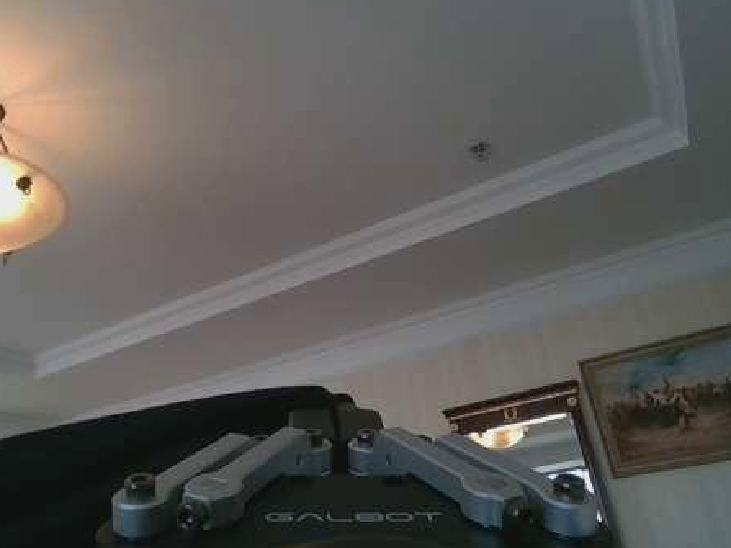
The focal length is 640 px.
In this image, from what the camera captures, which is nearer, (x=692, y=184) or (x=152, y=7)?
(x=152, y=7)

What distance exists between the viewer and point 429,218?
3033 millimetres

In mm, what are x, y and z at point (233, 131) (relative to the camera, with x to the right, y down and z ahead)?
(-488, -522, 2313)

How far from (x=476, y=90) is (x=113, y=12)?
1255mm

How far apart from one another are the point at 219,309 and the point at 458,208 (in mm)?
1395

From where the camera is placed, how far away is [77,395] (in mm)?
4496

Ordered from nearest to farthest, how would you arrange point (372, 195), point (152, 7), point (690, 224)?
point (152, 7) → point (372, 195) → point (690, 224)

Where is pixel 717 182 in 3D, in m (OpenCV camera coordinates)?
(1.553, -0.408, 3.002)

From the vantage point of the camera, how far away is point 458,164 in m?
2.753

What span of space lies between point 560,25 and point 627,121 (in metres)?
0.721

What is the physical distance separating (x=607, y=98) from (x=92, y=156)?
1952 millimetres

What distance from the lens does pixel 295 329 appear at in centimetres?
388.4

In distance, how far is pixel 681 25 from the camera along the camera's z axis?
79.90 inches

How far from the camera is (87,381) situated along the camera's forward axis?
4.249 m

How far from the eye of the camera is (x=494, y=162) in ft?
9.139

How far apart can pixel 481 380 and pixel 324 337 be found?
39.34 inches

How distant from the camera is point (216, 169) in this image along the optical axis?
250.6 cm

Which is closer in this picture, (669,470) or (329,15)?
(329,15)

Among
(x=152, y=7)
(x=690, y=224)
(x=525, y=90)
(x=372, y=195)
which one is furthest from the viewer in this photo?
(x=690, y=224)

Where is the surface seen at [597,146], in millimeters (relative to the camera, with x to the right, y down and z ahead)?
(955, -530, 2760)

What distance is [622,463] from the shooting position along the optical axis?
10.804 ft

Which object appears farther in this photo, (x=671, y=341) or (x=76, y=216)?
(x=671, y=341)

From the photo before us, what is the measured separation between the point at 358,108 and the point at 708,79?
120.0cm
